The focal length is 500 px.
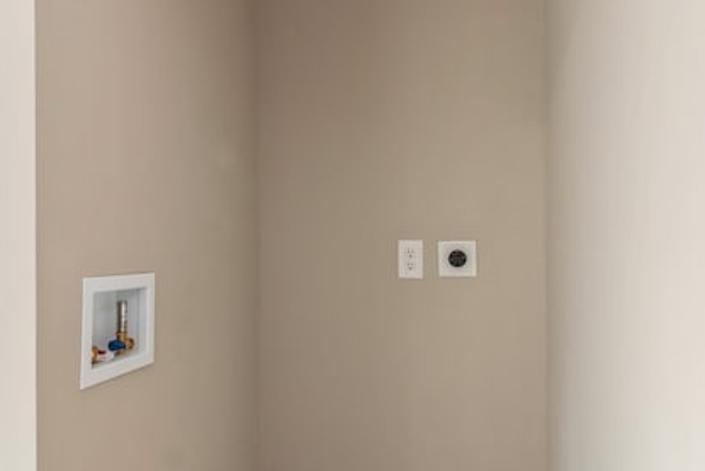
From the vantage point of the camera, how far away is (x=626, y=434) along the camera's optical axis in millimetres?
851

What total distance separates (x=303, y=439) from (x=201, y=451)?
505 millimetres

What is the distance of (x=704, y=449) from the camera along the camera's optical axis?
58 cm

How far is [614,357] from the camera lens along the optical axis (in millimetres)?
916

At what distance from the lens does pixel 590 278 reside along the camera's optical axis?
1.10 meters

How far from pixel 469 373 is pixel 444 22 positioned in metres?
1.18

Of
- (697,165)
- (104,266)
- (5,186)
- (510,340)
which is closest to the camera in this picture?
(697,165)

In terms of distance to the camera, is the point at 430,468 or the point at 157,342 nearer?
the point at 157,342

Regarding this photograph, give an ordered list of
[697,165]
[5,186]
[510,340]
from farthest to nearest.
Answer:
[510,340] > [5,186] > [697,165]

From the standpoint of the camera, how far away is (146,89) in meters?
1.14

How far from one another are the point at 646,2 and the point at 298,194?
126 centimetres

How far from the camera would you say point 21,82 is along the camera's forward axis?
2.68 ft

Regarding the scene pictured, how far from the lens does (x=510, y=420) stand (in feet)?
5.60

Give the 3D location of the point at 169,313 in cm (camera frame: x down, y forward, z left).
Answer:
(20, 125, 48)

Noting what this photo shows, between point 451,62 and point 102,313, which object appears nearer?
point 102,313

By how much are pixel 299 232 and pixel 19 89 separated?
44.3 inches

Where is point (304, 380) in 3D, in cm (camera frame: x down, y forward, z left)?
(53, 184, 18)

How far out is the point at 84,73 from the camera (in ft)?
3.06

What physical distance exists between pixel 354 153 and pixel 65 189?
1.09m

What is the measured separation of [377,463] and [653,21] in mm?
1541

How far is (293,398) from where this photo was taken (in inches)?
72.6

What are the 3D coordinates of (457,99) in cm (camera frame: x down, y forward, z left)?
(-45, 175, -34)

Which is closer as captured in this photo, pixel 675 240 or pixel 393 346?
pixel 675 240
